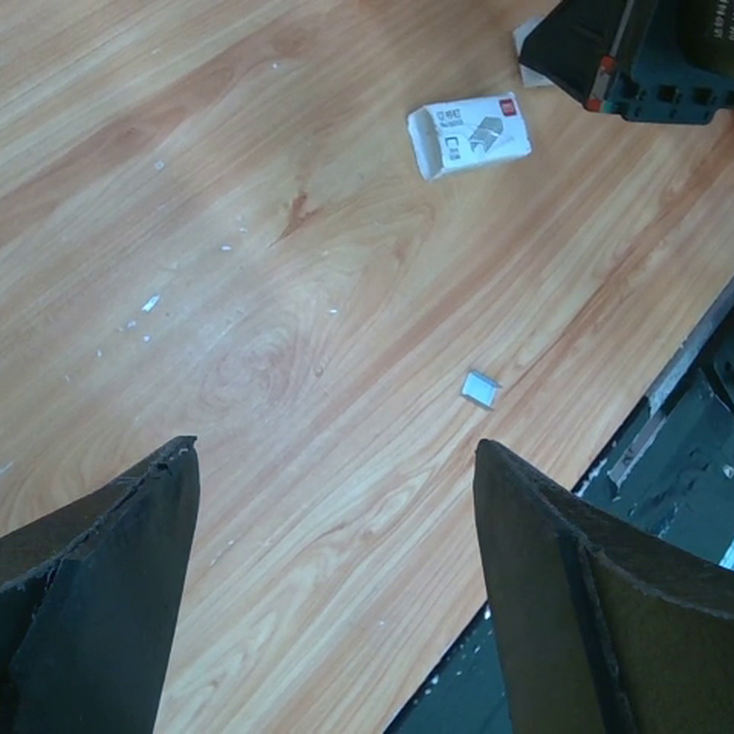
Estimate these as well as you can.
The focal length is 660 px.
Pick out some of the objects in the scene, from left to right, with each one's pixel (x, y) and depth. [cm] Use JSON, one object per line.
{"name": "white small box", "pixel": [473, 133], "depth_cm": 30.4}
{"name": "small white square", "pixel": [479, 389], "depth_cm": 32.6}

